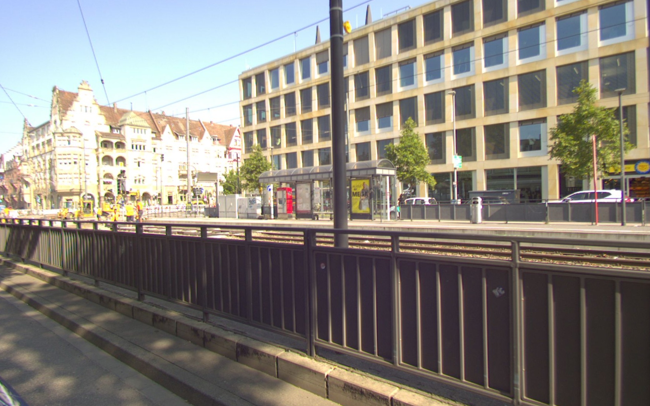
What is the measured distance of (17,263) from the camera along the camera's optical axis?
26.9 feet

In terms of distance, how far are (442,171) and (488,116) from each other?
236 inches

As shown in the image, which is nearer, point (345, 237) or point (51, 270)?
point (51, 270)

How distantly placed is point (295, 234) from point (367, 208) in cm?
452

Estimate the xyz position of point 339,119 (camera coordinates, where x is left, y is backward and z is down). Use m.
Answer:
(-0.11, -2.84, -0.60)

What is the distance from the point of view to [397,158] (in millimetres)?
31665

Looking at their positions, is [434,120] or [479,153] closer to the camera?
[479,153]

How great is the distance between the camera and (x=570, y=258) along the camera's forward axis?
9.01 metres

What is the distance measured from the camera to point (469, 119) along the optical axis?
114 feet

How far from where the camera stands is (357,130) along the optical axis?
4284 centimetres

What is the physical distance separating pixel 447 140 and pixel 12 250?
1323 inches

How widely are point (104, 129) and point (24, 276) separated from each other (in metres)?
81.6

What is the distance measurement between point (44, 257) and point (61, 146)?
79440 millimetres

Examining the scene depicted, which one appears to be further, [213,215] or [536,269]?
[213,215]

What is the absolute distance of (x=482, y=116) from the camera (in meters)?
33.9

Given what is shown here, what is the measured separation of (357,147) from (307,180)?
75.1 feet

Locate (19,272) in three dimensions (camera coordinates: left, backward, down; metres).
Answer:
(6.31, -7.68, 1.40)

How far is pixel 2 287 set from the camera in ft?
22.0

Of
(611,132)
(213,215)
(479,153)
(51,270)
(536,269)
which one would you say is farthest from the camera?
(479,153)

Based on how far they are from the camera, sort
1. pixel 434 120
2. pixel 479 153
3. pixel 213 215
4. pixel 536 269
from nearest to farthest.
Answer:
pixel 536 269 → pixel 213 215 → pixel 479 153 → pixel 434 120

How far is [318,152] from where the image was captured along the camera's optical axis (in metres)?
45.9

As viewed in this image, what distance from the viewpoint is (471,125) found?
113 ft

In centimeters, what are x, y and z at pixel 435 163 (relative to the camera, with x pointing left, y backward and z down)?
(-1045, -3690, -368)
